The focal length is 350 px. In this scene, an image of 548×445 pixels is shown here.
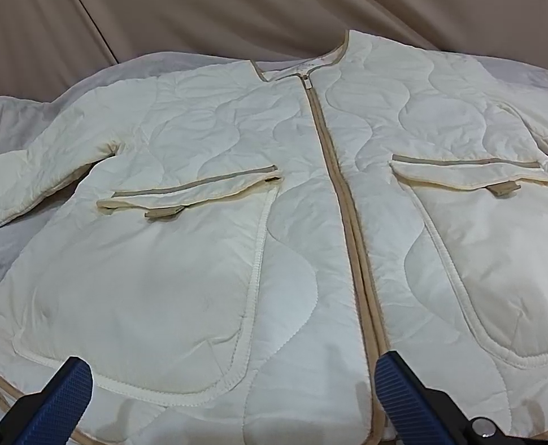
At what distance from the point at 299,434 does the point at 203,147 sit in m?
0.304

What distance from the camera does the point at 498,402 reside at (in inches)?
4.75

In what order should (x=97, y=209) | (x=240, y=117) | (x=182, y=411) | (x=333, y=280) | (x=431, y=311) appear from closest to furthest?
1. (x=182, y=411)
2. (x=431, y=311)
3. (x=333, y=280)
4. (x=97, y=209)
5. (x=240, y=117)

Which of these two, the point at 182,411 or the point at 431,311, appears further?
the point at 431,311

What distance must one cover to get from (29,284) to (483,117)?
1.563 ft

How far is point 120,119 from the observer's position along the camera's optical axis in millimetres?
403

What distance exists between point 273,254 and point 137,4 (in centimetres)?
55.5

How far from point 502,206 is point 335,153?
16.6 centimetres

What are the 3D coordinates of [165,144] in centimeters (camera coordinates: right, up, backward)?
(-12.0, 8.9, -37.3)

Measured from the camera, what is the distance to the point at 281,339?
17.0 cm

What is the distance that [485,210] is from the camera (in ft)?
0.710

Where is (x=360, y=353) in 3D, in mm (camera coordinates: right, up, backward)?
(43, -62, -156)

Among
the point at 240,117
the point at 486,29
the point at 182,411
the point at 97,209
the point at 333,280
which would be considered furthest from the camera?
the point at 486,29

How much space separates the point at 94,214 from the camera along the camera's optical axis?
0.931ft

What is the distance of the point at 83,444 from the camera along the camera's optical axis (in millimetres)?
125

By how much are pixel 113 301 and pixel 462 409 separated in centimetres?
20.2

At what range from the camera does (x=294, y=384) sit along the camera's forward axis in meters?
0.148

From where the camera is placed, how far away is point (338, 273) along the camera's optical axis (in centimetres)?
20.1

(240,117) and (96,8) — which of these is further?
(96,8)

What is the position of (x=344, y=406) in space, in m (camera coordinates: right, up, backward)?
(0.033, -0.079, -0.135)

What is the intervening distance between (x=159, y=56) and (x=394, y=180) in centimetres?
49.2

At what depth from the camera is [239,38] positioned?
557mm

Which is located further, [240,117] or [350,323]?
[240,117]
